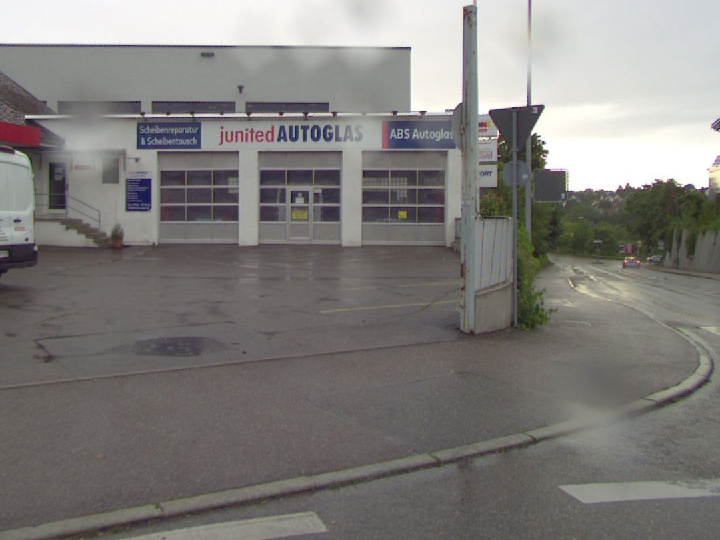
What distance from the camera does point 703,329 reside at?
42.0 ft

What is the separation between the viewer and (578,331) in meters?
10.6

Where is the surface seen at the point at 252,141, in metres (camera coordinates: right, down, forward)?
(-4.02, -4.62, 24.26)

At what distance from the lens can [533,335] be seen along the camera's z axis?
9.51 metres

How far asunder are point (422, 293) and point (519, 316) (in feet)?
6.04

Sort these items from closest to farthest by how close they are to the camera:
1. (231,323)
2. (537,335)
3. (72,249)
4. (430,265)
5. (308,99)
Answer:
(231,323) < (537,335) < (430,265) < (72,249) < (308,99)

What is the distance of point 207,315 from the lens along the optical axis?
8.98 metres

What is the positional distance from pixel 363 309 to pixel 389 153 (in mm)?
16065

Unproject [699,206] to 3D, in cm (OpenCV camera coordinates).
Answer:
(3867, -738, 8384)

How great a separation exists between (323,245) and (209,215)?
4.94 metres

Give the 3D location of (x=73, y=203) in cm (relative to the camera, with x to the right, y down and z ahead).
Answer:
(-1093, -241, 2394)

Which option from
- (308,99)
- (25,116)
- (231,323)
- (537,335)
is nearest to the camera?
(231,323)

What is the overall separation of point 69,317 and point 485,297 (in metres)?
5.48

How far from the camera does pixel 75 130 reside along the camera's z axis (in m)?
23.7

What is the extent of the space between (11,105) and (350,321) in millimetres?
21479

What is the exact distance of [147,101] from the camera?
37.1 metres

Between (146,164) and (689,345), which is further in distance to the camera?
(146,164)

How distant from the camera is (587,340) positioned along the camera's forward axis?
9.63m

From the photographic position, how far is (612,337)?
1031cm

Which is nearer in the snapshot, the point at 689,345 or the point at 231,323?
the point at 231,323

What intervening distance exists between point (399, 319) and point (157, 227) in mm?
17552

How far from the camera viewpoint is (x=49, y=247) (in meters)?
21.8

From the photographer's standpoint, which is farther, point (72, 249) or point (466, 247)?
point (72, 249)
